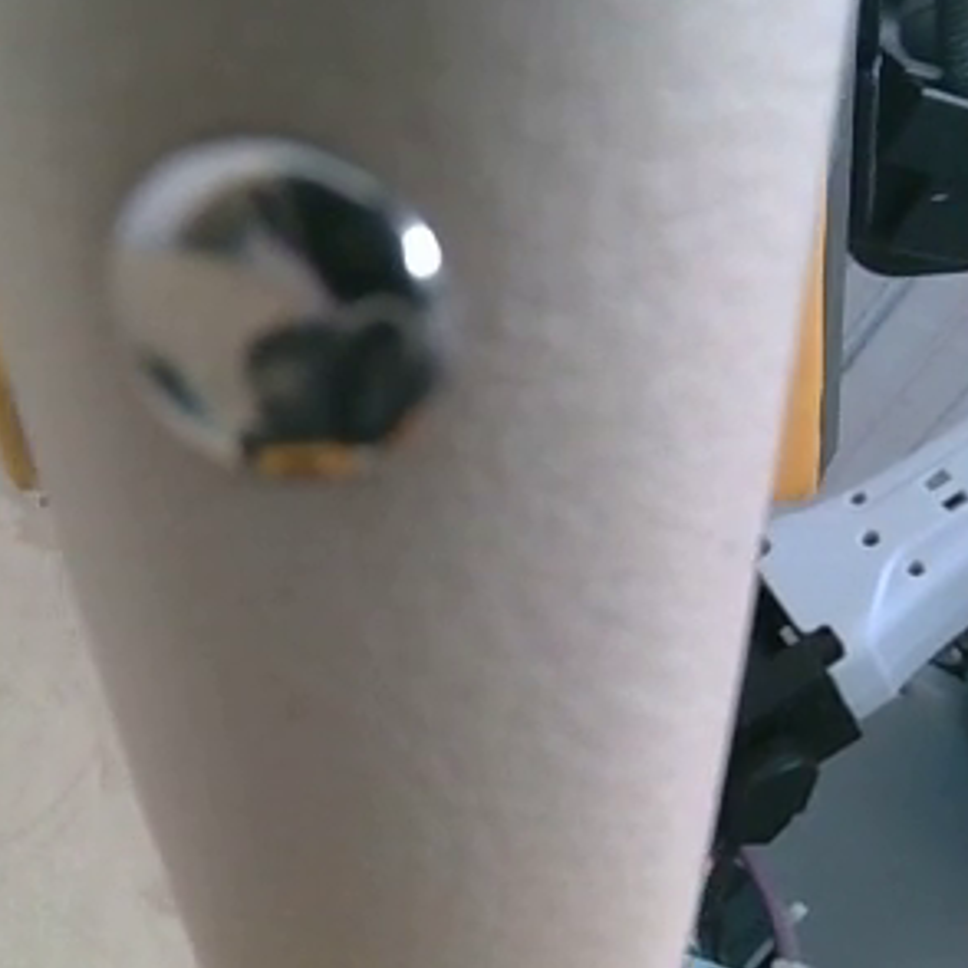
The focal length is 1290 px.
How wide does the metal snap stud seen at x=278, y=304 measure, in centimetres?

around 1.0 cm

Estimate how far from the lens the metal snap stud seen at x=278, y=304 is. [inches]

around 1.5 in

